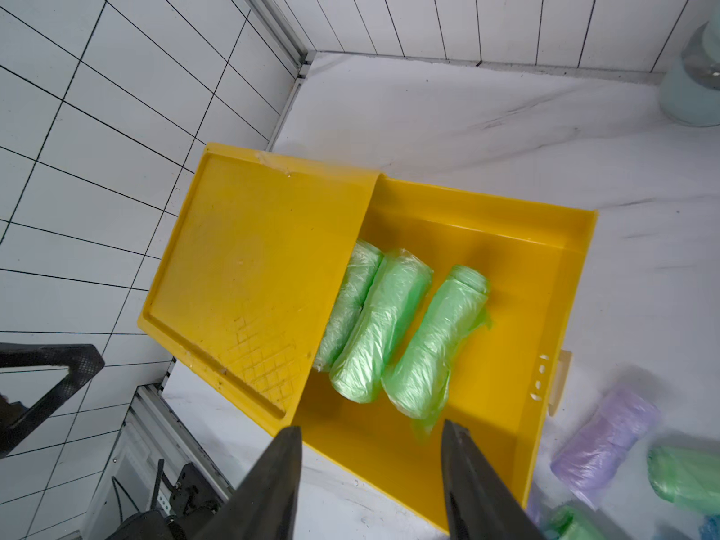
### Tell me the distance between point (305, 464) and point (518, 21). [cm] Digits only.
60.7

### What's the depth to the pulled-out yellow plastic drawer at (573, 281) (cm)? Digits only. Don't guess: give "missing" if it isn't shown.
17.2

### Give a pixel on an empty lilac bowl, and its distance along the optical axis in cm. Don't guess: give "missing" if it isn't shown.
missing

### Compute the depth of point (658, 44) in camera coordinates. [cm] Digits only.
31.2

